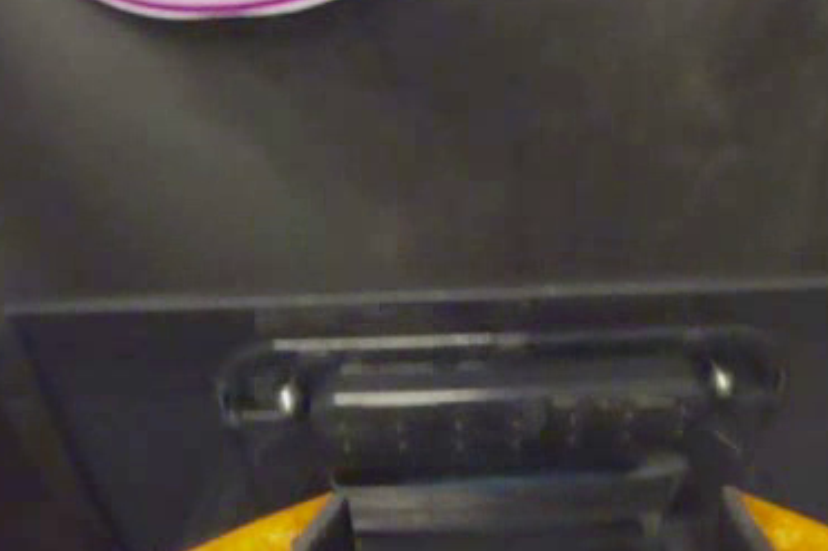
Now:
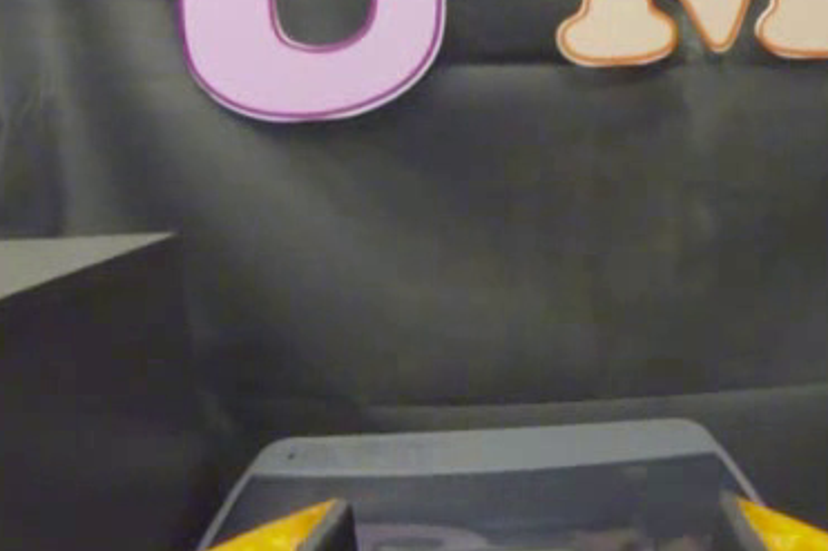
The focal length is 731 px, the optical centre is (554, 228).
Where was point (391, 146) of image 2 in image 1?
[363, 62]
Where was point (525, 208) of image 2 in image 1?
[581, 176]
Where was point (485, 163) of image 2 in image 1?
[521, 102]
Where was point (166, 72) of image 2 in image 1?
out of view
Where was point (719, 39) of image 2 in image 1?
out of view
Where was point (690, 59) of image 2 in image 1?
out of view
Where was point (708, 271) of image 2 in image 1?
out of view
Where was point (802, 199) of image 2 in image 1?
out of view
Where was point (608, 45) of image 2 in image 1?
out of view
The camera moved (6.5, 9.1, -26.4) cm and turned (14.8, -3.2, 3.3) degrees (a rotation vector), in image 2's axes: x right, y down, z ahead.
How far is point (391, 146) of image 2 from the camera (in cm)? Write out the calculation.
Same point in image 1: (363, 62)
Lens distortion: too large to triangulate
Depth ≈ 64.9 cm
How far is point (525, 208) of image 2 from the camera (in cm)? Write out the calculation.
Same point in image 1: (581, 176)
Lens distortion: small
Without the rotation = (581, 176) rotated by (-14.8, 3.2, -3.3) degrees = (625, 364)
Parallax in y = 364 − 208 = 156 px
Pixels from centre = 364 − 228 = 136 px
Depth = (focal length × move down − pixels from centre × move ahead) / parallax = (731 × 9.1 − 136 × (-26.4)) / 156 = (6652.1 − (-3590.4)) / 156 = 10242.5 / 156 = 65.7 cm
